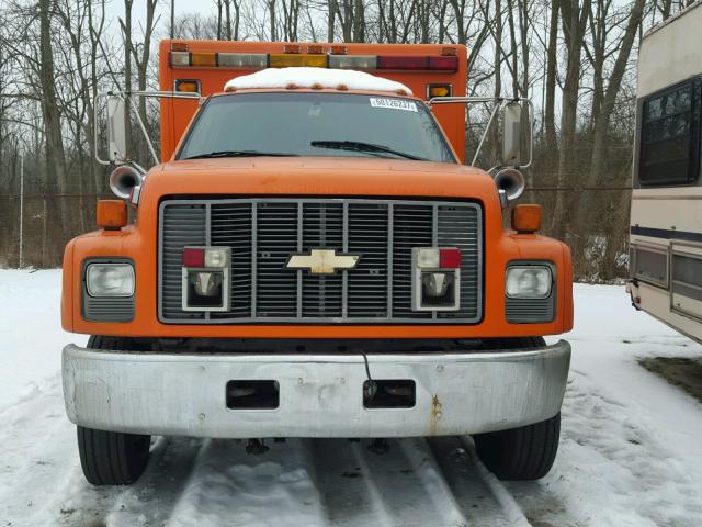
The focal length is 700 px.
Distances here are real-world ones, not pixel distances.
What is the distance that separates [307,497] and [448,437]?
1.47 m

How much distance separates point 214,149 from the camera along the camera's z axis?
4.47 meters

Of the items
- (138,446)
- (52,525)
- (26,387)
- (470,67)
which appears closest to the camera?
(52,525)

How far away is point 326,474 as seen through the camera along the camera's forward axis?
4.00 m

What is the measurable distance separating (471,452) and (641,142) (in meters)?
4.05

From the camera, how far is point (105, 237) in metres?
3.39

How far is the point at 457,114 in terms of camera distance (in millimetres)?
6449

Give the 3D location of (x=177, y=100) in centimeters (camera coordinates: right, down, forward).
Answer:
(-156, -146, 629)

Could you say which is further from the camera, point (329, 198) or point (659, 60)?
point (659, 60)

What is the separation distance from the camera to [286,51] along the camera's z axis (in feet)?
21.6

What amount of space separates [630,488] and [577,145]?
12915 mm

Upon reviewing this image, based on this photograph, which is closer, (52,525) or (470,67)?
(52,525)

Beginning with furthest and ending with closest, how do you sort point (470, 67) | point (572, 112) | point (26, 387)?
1. point (470, 67)
2. point (572, 112)
3. point (26, 387)

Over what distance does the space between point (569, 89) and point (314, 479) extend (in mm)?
15051

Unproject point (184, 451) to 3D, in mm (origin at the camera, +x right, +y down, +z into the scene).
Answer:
(-1037, 1174, 4379)

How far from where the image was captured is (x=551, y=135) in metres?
18.3

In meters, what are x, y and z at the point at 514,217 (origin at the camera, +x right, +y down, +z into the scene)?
(0.88, -0.24, 3.75)

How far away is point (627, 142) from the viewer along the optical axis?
15531 millimetres

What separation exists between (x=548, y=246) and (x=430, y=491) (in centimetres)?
143

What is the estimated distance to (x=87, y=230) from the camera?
1844cm

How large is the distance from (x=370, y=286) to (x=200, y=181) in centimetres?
95

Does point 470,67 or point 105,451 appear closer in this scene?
point 105,451

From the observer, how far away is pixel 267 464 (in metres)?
4.12
